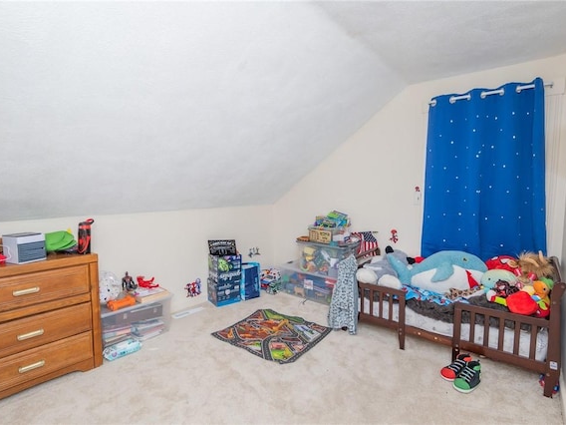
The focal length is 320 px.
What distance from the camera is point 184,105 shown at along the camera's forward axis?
2.10 m

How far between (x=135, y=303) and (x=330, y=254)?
6.24 ft

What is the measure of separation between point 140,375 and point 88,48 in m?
1.92

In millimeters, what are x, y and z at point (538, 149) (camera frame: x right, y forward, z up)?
(2000, 2475, 495)

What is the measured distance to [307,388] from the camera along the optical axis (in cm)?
196

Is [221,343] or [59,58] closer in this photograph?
[59,58]

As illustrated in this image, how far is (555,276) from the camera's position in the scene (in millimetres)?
2124

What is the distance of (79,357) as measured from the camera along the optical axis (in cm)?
214

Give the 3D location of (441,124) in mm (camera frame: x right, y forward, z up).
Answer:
(1462, 2929, 811)

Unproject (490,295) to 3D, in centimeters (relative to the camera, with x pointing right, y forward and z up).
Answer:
(142, 217, -57)

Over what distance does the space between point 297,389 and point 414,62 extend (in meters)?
2.59

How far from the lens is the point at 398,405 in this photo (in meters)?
1.81

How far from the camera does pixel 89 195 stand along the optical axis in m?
2.42

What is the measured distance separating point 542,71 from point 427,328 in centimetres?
223

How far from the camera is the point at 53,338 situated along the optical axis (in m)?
2.04

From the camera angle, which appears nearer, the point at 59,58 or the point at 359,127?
the point at 59,58

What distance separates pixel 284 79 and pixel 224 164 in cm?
94

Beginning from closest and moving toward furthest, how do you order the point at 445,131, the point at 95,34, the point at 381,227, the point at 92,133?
1. the point at 95,34
2. the point at 92,133
3. the point at 445,131
4. the point at 381,227

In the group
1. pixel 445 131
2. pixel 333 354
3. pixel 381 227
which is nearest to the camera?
pixel 333 354

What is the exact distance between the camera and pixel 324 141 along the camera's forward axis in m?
3.43

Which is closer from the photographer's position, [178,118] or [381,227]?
[178,118]

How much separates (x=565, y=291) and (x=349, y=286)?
55.9 inches

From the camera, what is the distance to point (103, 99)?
179cm
